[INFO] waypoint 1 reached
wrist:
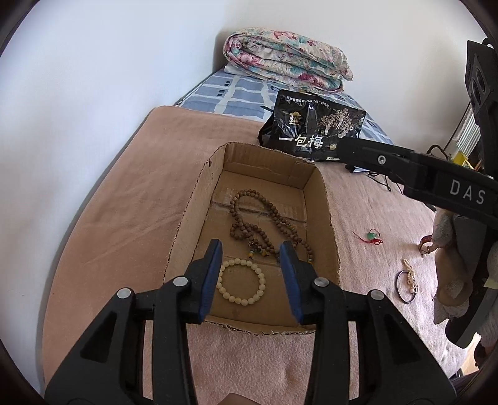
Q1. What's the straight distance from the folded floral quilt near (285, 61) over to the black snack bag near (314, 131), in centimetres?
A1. Straight line: 75 cm.

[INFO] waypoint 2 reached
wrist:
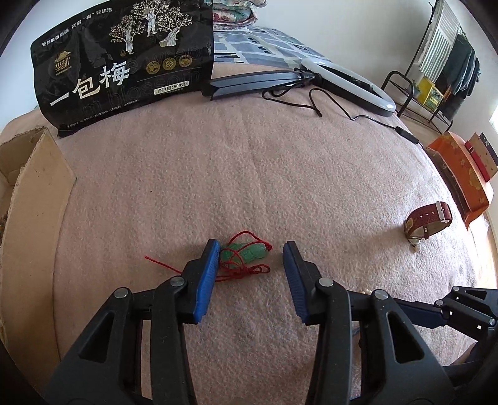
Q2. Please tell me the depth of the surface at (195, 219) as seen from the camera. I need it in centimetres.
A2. Looks like 13 cm.

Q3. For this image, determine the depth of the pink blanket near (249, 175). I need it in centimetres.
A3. The pink blanket near (249, 175) sits about 16 cm away.

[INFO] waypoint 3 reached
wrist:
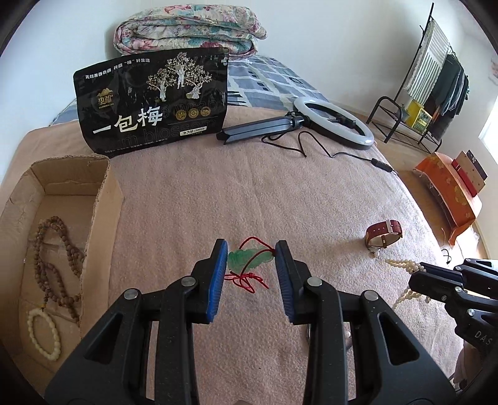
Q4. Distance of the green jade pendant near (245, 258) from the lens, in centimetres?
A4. Roughly 13 cm from the viewpoint.

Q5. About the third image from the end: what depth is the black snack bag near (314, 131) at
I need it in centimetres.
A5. It's about 38 cm away.

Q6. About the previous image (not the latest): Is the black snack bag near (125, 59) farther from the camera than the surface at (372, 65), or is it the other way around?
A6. That's the surface at (372, 65).

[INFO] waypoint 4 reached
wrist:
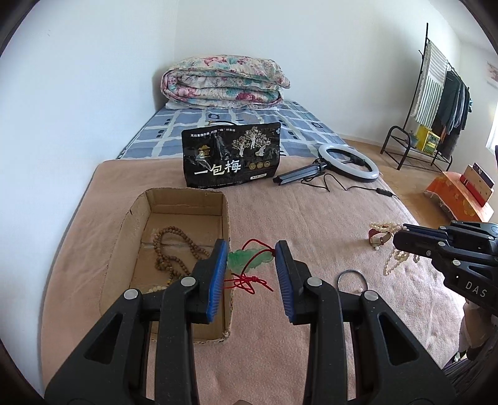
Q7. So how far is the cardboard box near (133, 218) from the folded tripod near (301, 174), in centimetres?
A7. Roughly 42 cm in a straight line.

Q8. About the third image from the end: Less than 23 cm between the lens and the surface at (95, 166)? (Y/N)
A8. Y

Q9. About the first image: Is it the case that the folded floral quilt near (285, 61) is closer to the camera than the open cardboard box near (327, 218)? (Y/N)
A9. N

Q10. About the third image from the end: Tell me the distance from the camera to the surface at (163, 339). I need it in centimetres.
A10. It's about 4 cm away.

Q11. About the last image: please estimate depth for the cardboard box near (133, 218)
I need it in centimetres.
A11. 30 cm from the camera.

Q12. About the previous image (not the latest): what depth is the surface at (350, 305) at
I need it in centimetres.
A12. 7 cm, roughly.

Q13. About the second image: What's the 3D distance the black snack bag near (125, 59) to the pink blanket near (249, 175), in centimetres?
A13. approx 20 cm

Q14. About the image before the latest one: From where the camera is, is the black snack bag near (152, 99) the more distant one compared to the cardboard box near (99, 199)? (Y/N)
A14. Y

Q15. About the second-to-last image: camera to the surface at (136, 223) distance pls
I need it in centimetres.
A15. 19 cm.

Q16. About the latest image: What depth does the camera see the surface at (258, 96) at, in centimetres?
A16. About 102 cm from the camera.

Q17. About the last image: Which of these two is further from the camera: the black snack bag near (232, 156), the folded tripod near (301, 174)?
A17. The farther one is the folded tripod.

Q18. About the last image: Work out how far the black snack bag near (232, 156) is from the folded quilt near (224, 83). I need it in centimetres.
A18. ~75 cm

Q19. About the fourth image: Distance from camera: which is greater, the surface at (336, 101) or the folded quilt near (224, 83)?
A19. The surface at (336, 101), I'd say.

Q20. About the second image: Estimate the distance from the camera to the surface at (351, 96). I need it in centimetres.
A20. It's roughly 29 cm from the lens.

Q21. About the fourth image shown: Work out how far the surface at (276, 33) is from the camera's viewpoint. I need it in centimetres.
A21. Roughly 111 cm from the viewpoint.

